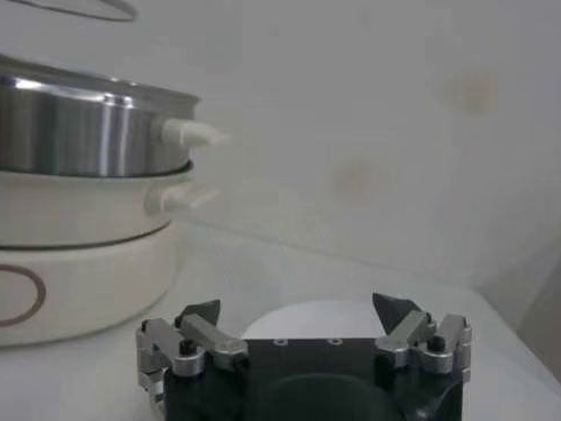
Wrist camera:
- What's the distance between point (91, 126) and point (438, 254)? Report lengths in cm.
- Roughly 58.1 centimeters.
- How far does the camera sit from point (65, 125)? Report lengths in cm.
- It's about 26.9 centimeters away.
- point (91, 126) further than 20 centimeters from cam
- yep
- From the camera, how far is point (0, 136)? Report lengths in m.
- Around 0.252 meters.
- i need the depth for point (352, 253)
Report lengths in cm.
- It's roughly 68.3 centimeters from the lens.
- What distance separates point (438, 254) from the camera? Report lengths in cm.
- It's roughly 66.1 centimeters from the lens.
